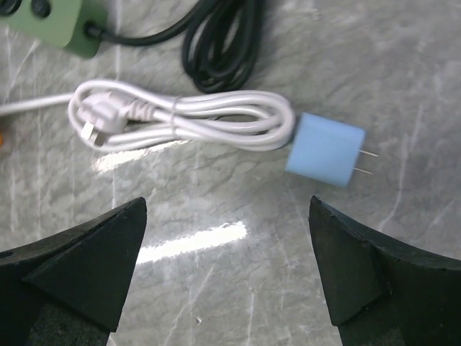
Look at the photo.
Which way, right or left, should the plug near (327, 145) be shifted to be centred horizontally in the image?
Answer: left
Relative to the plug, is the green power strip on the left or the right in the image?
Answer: left
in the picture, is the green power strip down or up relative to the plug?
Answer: up
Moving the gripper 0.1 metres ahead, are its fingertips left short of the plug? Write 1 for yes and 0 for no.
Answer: 0
